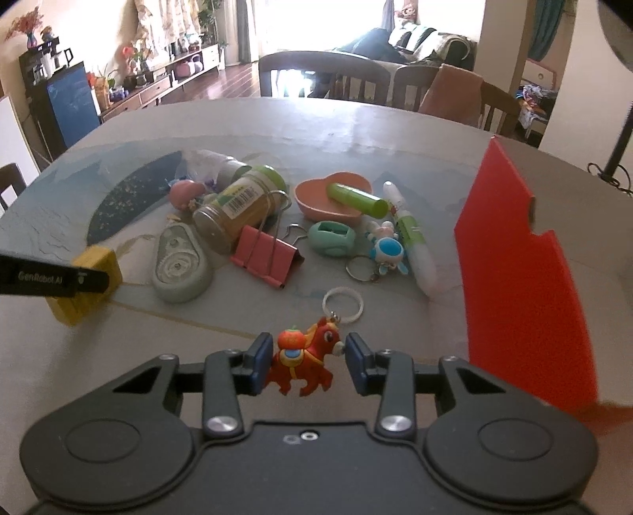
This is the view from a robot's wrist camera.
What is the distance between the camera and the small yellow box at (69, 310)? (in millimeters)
157 mm
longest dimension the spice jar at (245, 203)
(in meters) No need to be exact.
0.08 m
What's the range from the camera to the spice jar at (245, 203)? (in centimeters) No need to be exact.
22 cm
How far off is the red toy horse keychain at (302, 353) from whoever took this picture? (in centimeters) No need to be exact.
13 cm
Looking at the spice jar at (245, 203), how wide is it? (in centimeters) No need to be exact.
4 cm
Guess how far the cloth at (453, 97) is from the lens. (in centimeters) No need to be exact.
73 cm
